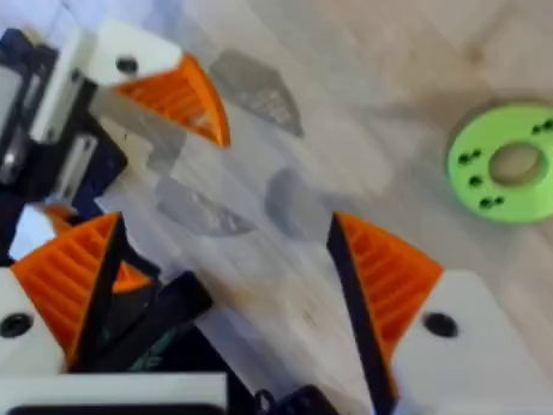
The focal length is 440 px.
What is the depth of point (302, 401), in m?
0.436
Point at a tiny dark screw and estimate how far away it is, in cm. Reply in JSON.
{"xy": [14, 325], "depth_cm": 11.8}
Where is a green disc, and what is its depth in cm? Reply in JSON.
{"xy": [518, 124], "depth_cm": 31.5}
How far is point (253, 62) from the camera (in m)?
0.399
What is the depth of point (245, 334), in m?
0.461
